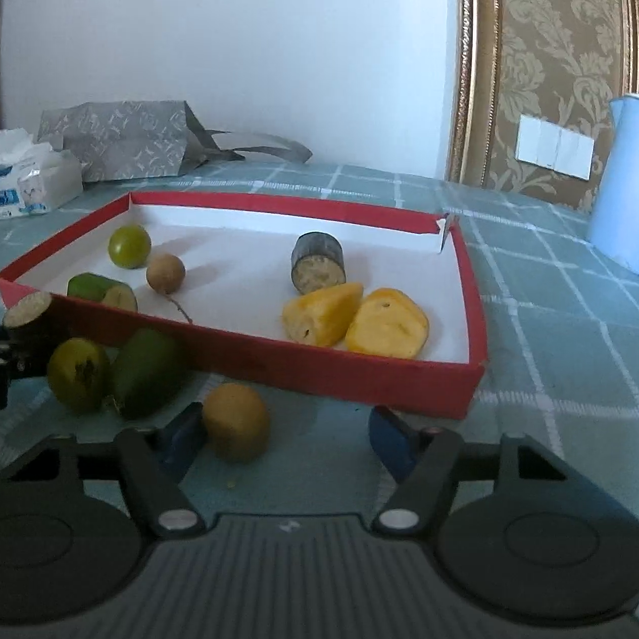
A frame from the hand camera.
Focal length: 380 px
For the green fruit at [129, 244] to be kept by the crop, which half of the frame should be trimmed off, right or left?
=> Right
Would tapping the round brown fruit at [166, 272] from the right move it closer to the middle of the image?
=> No
